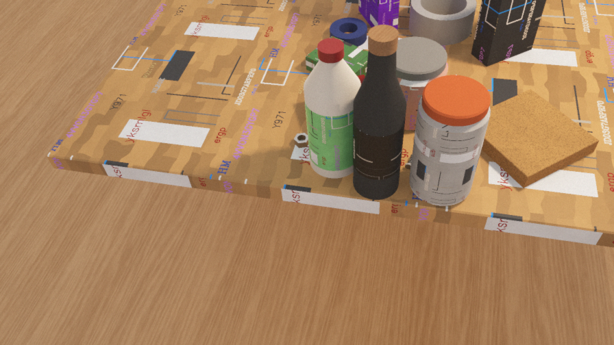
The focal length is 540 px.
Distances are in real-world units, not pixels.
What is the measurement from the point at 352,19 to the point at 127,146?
0.44 m

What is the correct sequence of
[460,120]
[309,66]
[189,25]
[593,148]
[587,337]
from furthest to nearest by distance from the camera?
1. [587,337]
2. [189,25]
3. [309,66]
4. [593,148]
5. [460,120]

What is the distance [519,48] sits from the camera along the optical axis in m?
0.86

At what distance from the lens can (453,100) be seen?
57.8 centimetres

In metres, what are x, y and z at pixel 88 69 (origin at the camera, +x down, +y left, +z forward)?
(-0.370, 0.784, 1.923)

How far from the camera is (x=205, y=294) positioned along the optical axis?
4.234 feet

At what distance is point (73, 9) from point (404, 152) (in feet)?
6.35

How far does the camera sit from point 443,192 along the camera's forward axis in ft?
2.13

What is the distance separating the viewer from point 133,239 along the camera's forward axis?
1412 mm

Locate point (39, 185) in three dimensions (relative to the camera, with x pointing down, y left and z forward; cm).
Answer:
(3.9, 78.0, 156.2)

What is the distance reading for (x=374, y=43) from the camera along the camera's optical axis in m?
0.53

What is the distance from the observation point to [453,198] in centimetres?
66.0

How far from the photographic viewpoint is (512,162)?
0.69 m

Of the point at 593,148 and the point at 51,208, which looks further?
the point at 51,208

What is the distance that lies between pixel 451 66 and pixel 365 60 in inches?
5.57

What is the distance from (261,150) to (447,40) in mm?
375

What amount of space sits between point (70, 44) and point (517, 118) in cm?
180.8

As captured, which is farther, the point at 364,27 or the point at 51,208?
the point at 51,208

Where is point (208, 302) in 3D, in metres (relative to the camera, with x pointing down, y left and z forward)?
(0.310, 0.234, 1.277)

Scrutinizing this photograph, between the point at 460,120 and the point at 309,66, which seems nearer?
the point at 460,120

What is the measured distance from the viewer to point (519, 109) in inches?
29.54

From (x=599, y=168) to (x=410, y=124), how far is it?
0.25m

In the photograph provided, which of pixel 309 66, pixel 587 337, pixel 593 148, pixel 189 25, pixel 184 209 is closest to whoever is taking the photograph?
pixel 593 148
